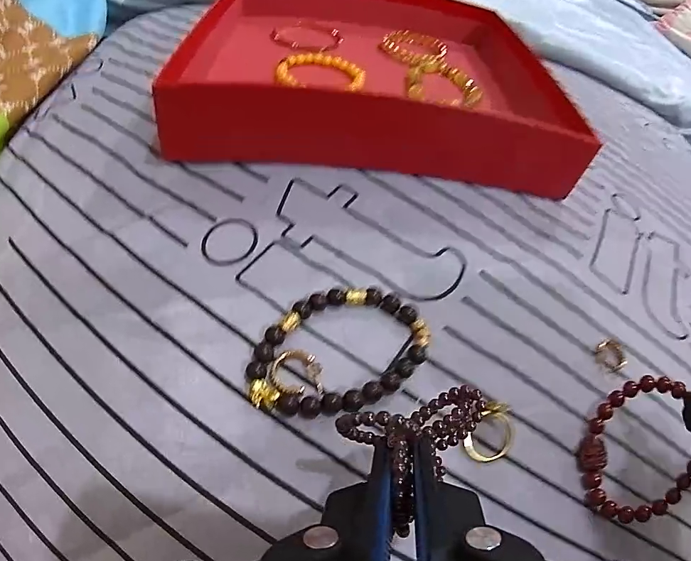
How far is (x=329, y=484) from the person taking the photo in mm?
140

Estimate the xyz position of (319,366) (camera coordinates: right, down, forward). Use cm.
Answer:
(-1.0, 3.3, 16.5)

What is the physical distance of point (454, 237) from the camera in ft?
0.711

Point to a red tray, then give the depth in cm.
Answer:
(374, 145), 22.0 cm

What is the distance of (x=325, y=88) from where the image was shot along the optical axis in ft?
0.628

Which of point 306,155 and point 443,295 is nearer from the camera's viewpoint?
point 443,295

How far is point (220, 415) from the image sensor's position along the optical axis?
14.9 centimetres

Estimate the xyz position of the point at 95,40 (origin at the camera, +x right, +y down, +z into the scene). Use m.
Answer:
(-0.230, -0.222, 0.305)

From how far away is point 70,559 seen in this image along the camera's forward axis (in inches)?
4.20

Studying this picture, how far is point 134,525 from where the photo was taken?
0.120 metres

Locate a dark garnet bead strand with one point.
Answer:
[424, 415]

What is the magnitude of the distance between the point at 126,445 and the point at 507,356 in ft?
0.525

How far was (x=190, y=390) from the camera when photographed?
15.2 cm

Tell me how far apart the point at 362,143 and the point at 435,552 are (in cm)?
19.4

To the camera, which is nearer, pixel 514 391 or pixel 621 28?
pixel 514 391

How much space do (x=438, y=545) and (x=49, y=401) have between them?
152mm

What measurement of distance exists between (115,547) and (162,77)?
20.4 centimetres

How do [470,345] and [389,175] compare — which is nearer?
[470,345]

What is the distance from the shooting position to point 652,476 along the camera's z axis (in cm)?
15.2

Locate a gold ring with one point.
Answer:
[491,443]
